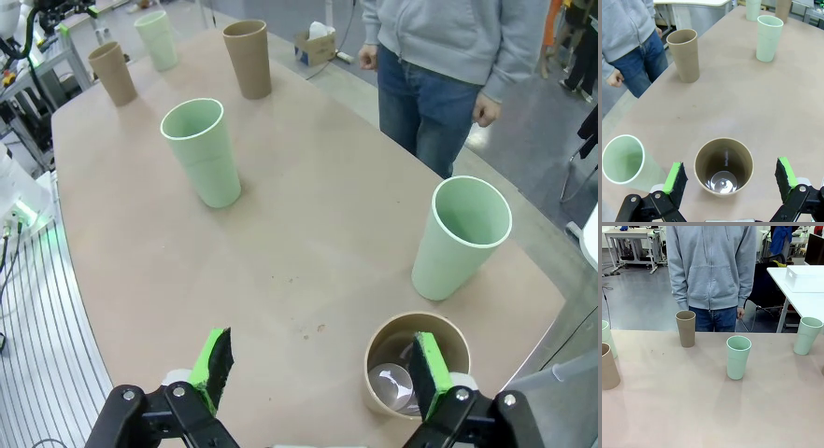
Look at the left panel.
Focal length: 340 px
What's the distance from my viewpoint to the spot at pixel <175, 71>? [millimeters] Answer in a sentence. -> The camera sees the spot at pixel <175, 71> at a depth of 801 mm.
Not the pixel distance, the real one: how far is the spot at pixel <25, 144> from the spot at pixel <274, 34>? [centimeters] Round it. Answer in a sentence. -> The direct distance between the spot at pixel <25, 144> and the spot at pixel <274, 34> works out to 232 cm.
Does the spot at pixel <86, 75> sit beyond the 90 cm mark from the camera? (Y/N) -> Y.
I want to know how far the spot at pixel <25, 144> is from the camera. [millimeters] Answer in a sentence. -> The spot at pixel <25, 144> has a depth from the camera of 1709 mm.
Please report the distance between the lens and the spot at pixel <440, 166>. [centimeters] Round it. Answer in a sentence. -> From the viewpoint of this photo, the spot at pixel <440, 166> is 91 cm away.
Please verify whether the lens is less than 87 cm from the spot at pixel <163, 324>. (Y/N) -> Y.
